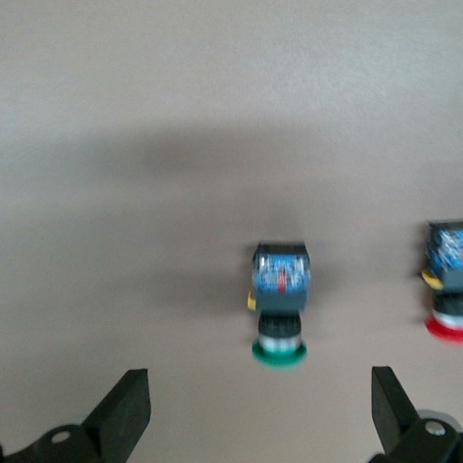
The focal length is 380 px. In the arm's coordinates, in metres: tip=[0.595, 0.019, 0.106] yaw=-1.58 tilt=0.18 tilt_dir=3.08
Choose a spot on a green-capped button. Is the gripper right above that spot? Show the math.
Green-capped button: pixel (281, 306)
Where the gripper would land: (267, 296)
Gap right in the picture: about 0.009 m
Gap up in the picture: about -0.008 m
Picture right, in the arm's axes = (cos(yaw), sin(yaw)) = (cos(-1.58), sin(-1.58)) = (-0.009, -1.000)
Picture up, in the arm's axes = (-sin(yaw), cos(yaw)) = (1.000, -0.009)
Move = gap right * picture right + gap up * picture up = 0.009 * (-0.009, -1.000) + (-0.008) * (1.000, -0.009) = (-0.008, -0.009) m
Goal = tip + move = (0.595, 0.019) + (-0.008, -0.009) = (0.587, 0.010) m
Distance to move = sqrt((-0.008)^2 + (-0.009)^2) = 0.012 m
Lined up (within 0.02 m)? 0.012 < 0.02, so yes
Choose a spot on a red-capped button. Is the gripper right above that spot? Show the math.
Red-capped button: pixel (458, 284)
Where the gripper would land: (267, 296)
Gap right in the picture: about 0.120 m
Gap up in the picture: about 0.006 m
Picture right, in the arm's axes = (cos(yaw), sin(yaw)) = (cos(-1.58), sin(-1.58)) = (-0.009, -1.000)
Picture up, in the arm's axes = (-sin(yaw), cos(yaw)) = (1.000, -0.009)
Move = gap right * picture right + gap up * picture up = 0.120 * (-0.009, -1.000) + 0.006 * (1.000, -0.009) = (0.005, -0.120) m
Goal = tip + move = (0.595, 0.019) + (0.005, -0.120) = (0.600, -0.101) m
Distance to move = sqrt(0.005^2 + (-0.120)^2) = 0.120 m
Lined up (within 0.02 m)? 0.120 >= 0.02, so no
